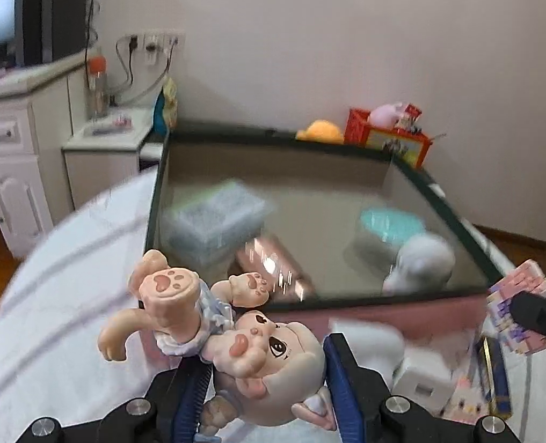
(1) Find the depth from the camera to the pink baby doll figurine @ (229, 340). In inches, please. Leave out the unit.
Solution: 3.5
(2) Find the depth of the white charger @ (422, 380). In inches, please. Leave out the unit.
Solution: 6.7
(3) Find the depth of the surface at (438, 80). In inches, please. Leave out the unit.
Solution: 51.6
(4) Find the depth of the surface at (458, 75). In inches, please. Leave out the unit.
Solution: 50.7
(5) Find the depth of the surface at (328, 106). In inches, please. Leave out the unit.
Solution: 54.6
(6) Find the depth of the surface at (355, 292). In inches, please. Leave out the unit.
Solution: 10.4
